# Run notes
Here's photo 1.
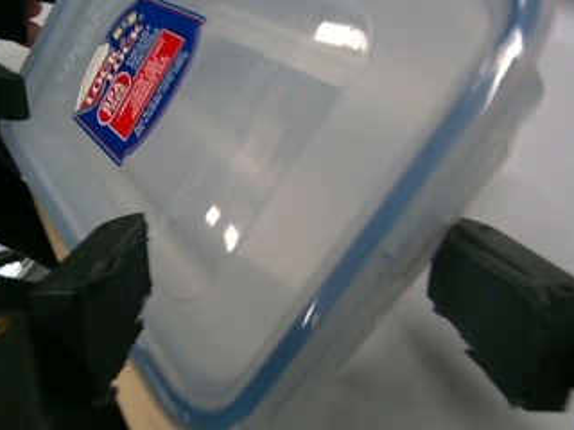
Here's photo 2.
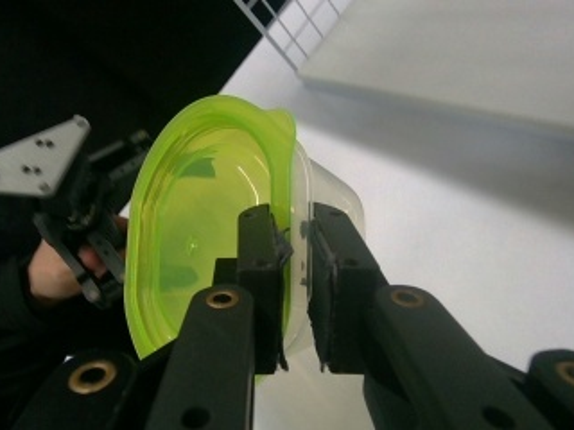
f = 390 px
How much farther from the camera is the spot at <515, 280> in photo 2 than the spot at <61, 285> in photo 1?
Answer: 12.9 centimeters
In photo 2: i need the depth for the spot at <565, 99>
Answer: Approximately 19.9 centimeters
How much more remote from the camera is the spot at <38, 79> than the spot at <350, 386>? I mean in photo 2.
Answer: Approximately 77.6 centimeters
